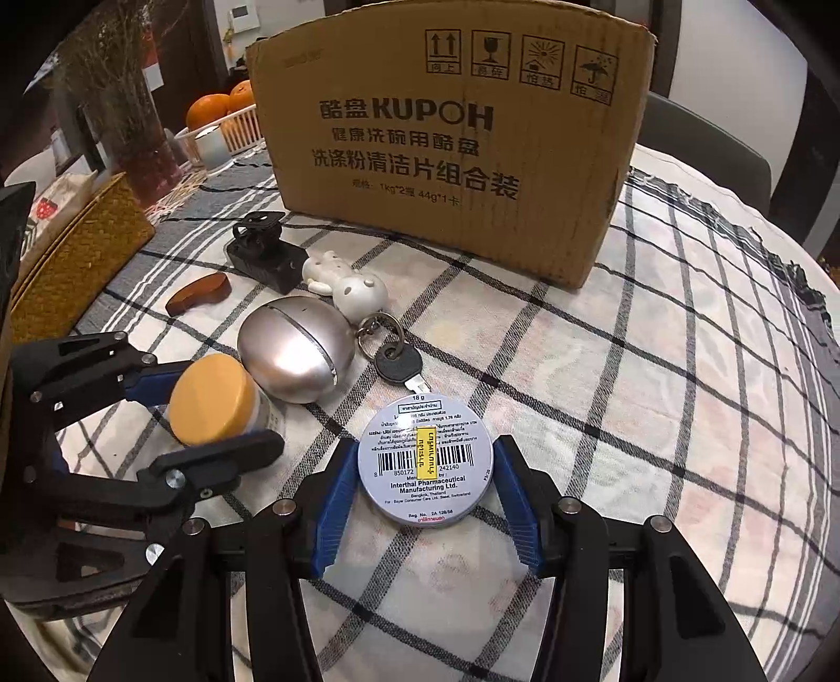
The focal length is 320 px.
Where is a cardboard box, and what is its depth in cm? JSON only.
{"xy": [479, 126], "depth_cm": 11.6}
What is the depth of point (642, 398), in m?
0.134
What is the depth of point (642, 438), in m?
0.124
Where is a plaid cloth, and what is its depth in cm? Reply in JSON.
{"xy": [675, 387], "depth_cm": 13.6}
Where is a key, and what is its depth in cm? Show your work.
Location: (403, 368)
Edge pixels: (380, 376), (422, 364)
Size in the image = √((422 - 380)² + (376 - 364)²) = 44 px
Physical size ≈ 2.0 cm
Distance = focal length × physical size / size in the image = 320 × 2.0 / 44 = 14.5 cm
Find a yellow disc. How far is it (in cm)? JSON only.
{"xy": [211, 403], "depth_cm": 10.0}
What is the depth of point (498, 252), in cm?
17.4
